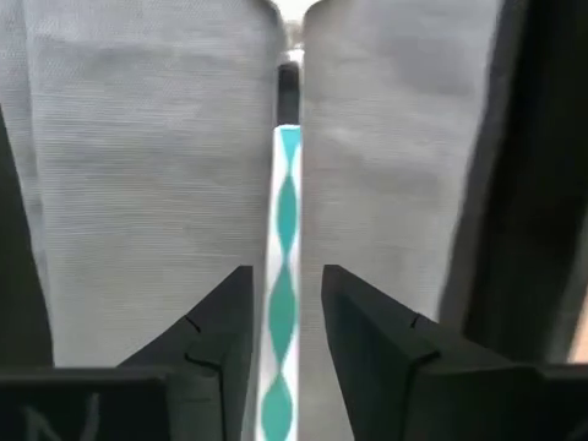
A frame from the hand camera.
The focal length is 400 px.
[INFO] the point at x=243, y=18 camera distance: 3.9 inches
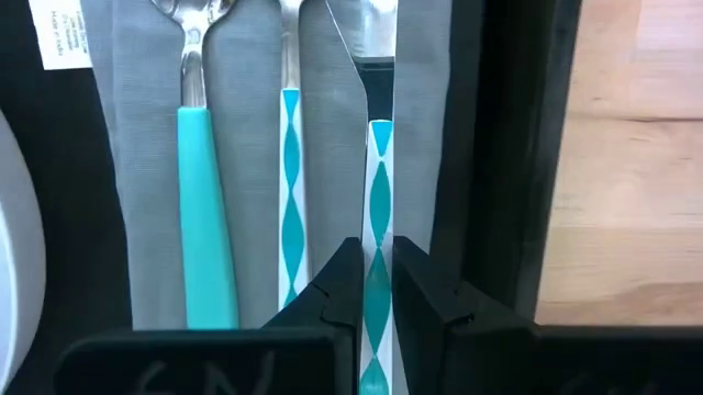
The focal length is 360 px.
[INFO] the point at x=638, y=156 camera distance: 4.9 inches
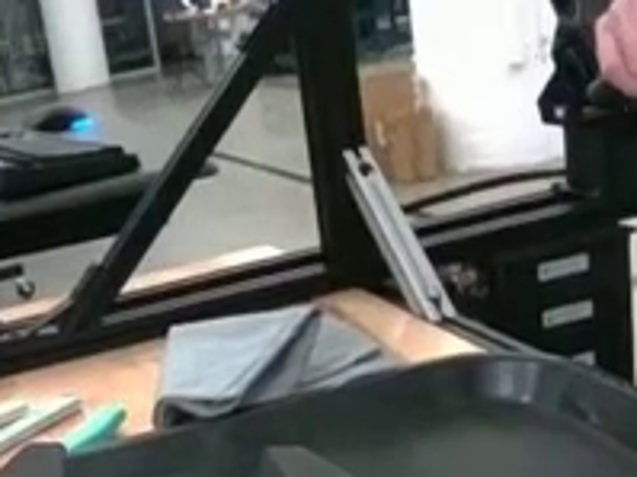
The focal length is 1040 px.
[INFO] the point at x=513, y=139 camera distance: 177.4 inches
